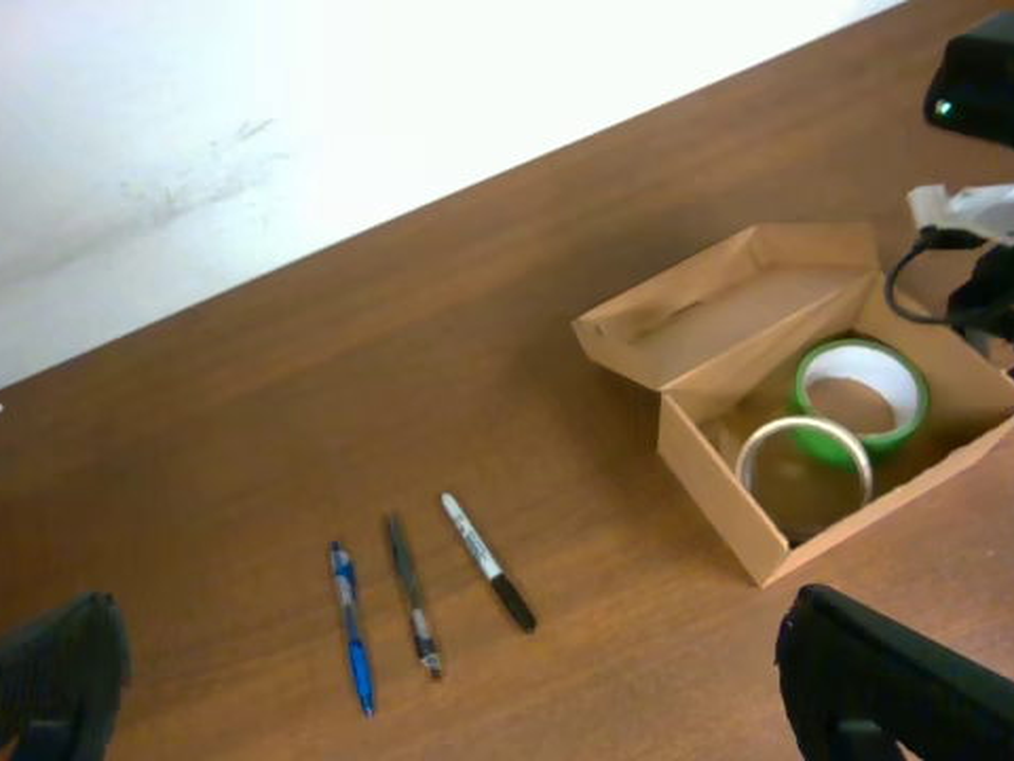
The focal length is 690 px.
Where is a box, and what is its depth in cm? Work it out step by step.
Position in the image: (708, 330)
Edge pixels: (670, 468), (889, 309)
Size in the image = √((889 − 670)² + (468 − 309)²) = 271 px
Physical size ≈ 20.1 cm
Distance = focal length × physical size / size in the image = 690 × 20.1 / 271 = 51.2 cm
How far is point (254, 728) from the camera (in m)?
0.53
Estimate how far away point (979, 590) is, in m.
0.47
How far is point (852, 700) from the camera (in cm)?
7.9
